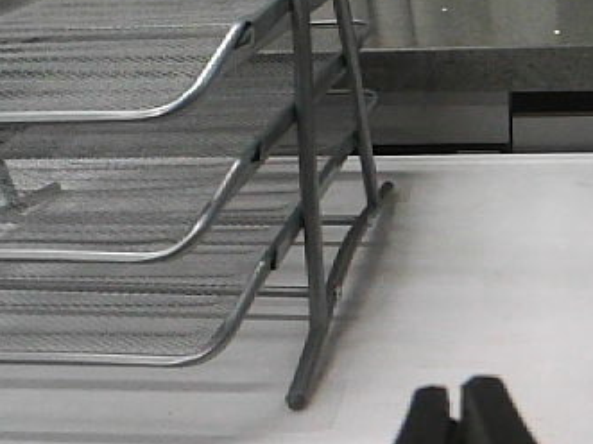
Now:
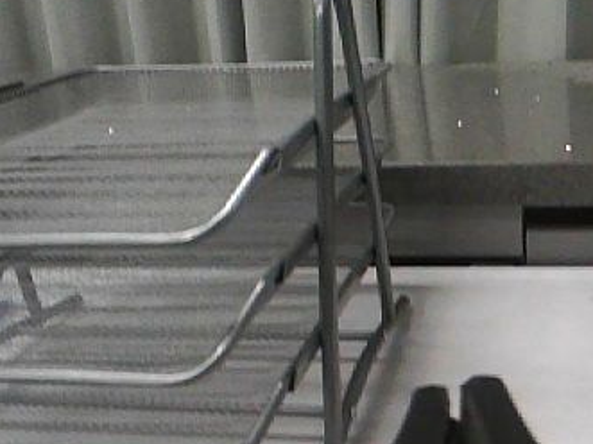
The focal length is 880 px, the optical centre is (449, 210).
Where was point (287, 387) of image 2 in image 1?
[269, 266]
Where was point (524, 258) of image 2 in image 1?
[510, 145]
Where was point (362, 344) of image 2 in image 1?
[346, 228]
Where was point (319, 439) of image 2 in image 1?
[304, 318]
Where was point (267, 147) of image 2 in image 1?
[239, 22]
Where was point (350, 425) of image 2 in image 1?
[335, 304]
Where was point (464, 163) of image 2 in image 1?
[449, 48]
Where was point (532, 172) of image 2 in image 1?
[519, 56]
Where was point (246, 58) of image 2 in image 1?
out of view
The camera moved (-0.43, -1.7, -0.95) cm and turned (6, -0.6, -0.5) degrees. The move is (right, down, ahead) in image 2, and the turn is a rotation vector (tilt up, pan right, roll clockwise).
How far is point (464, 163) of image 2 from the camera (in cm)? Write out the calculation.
In image 1: (449, 48)
Lens distortion: small
With the camera's turn undone = (449, 48) rotated by (-6, 0.6, 0.5) degrees = (459, 142)
Shift in y = 142 − 163 = -21 px
Pixels from centre = 142 − 210 = -68 px
Depth = (focal length × move down − pixels from centre × move ahead) ÷ shift = (880 × (-1.7) − (-68) × (-0.95)) ÷ (-21) = (-1496 − 64.6) ÷ (-21) = -1560.6 ÷ (-21) = 74.3 cm
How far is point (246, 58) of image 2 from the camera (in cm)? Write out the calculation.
In image 1: out of view, so can't triangulate
Estimated depth ≈ 137.0 cm
